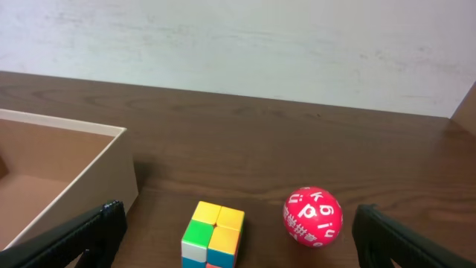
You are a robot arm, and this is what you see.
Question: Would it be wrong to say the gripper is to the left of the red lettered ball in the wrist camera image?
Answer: No

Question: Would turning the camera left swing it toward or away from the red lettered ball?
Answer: Away from

